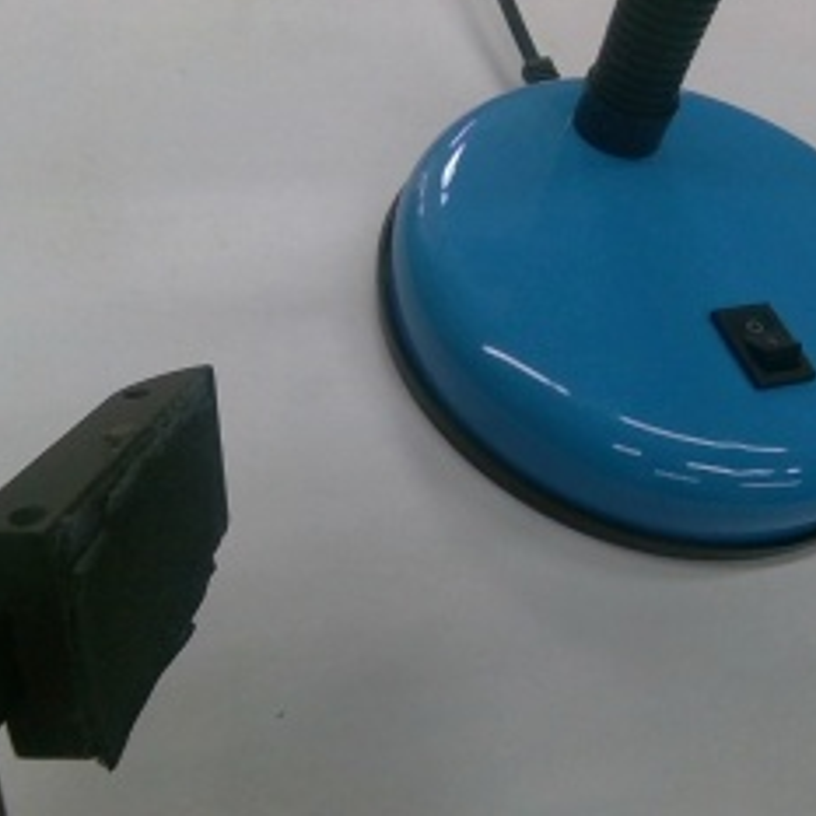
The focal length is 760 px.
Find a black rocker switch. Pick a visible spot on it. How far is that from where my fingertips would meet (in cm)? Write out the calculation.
Where the fingertips would meet: at (519, 409), depth ≈ 11.2 cm
Black rocker switch: at (761, 344), depth ≈ 16.1 cm
Ahead = object depth - fingertip depth = 16.1 - 11.2 = 4.9 cm
Right of the fingertips ≈ 5.6 cm
Down from the fingertips ≈ -1.3 cm
Straight-line distance = √(ahead² + right² + down²) = √(4.9² + 5.6² + (-1.3)²) = 7.6 cm
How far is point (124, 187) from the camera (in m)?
0.197
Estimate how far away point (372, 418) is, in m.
0.169
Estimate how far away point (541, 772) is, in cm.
13.3
